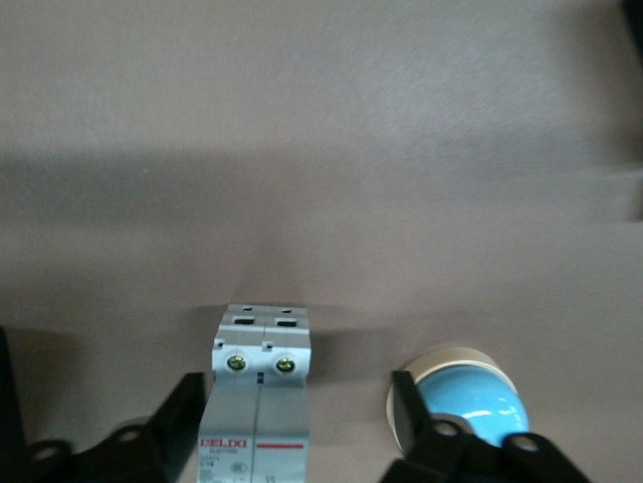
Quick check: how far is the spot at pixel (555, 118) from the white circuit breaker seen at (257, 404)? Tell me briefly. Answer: Somewhere around 16.9 cm.
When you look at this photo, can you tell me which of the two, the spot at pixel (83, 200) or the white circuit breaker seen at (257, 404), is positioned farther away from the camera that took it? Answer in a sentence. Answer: The more distant is the spot at pixel (83, 200).
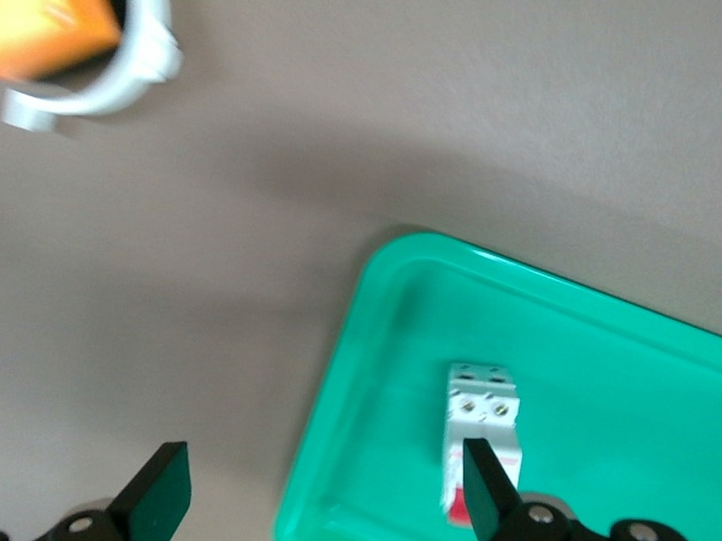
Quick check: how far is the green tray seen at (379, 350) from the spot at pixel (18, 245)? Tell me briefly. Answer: Somewhere around 26.5 cm.
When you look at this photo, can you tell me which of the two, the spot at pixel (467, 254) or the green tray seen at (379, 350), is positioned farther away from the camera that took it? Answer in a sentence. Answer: The more distant is the green tray seen at (379, 350).
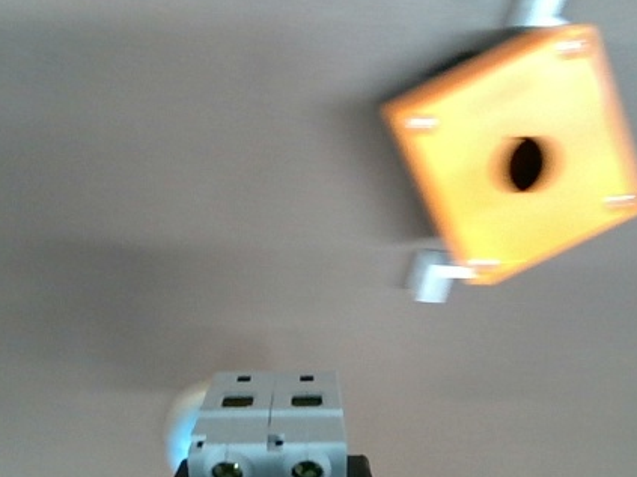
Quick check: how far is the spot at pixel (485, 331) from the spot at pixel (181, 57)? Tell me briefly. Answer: Somewhere around 20.6 cm.
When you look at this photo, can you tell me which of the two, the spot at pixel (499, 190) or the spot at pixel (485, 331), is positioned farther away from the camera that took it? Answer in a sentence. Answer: The more distant is the spot at pixel (485, 331).
